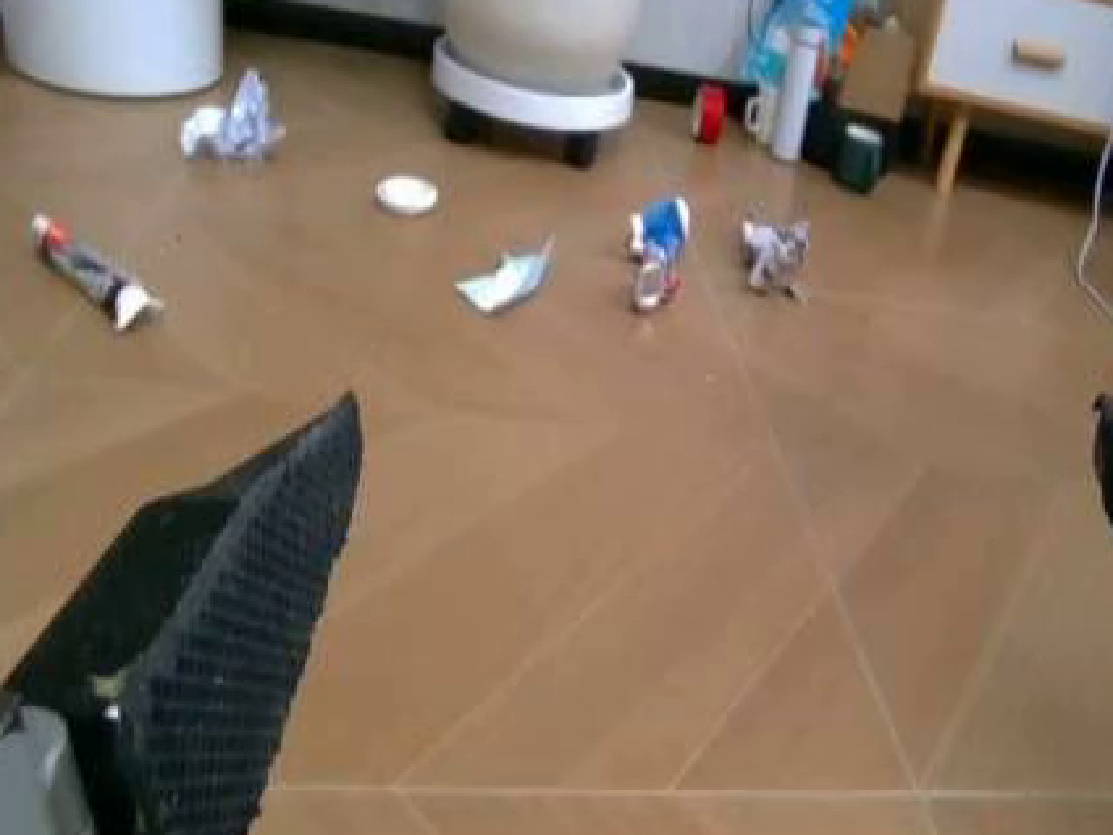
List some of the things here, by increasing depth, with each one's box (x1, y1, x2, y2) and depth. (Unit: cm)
- toothpaste tube: [32, 215, 165, 331]; 92.3 cm
- folded paper piece: [457, 236, 554, 315]; 116.5 cm
- white round lid: [375, 176, 438, 215]; 130.1 cm
- red tape roll: [693, 84, 727, 144]; 184.2 cm
- white bottle: [772, 26, 827, 163]; 185.1 cm

